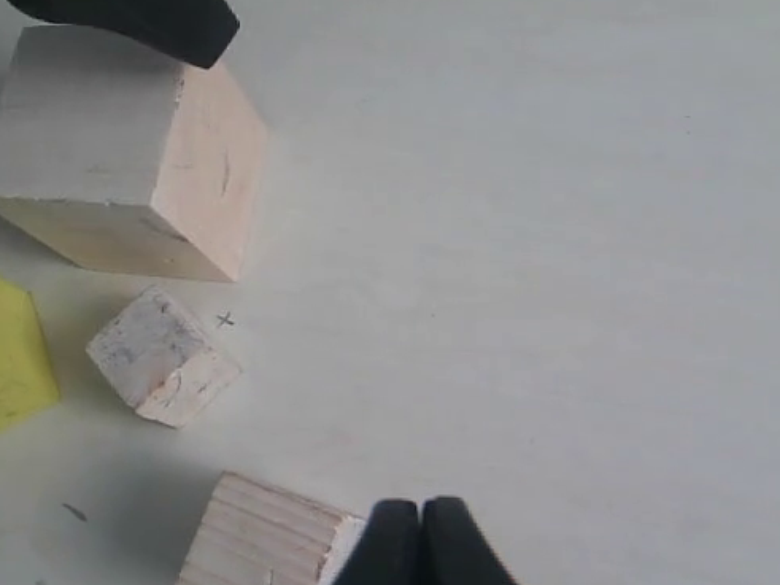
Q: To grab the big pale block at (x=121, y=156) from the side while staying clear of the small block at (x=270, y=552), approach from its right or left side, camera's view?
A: left
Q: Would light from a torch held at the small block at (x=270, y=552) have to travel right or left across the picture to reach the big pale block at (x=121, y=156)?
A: left
